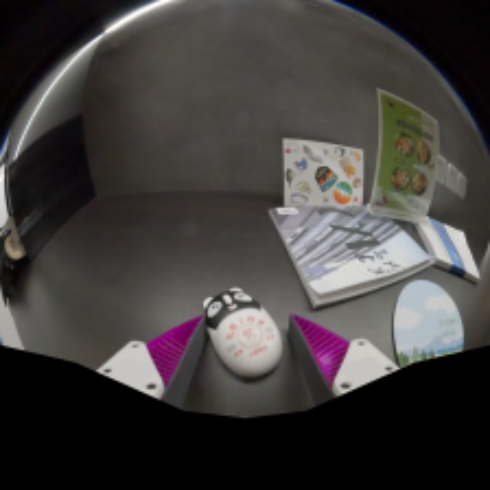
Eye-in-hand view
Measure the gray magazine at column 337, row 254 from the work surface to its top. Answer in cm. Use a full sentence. The gray magazine at column 337, row 254 stands 2.7 cm high.
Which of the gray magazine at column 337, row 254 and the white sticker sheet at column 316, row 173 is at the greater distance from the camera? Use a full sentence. Depth comparison of the gray magazine at column 337, row 254 and the white sticker sheet at column 316, row 173: the farther is the white sticker sheet.
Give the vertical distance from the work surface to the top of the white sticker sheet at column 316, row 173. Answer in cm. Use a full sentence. Measured up from the work surface, the highest point of the white sticker sheet at column 316, row 173 is at 13.9 cm.
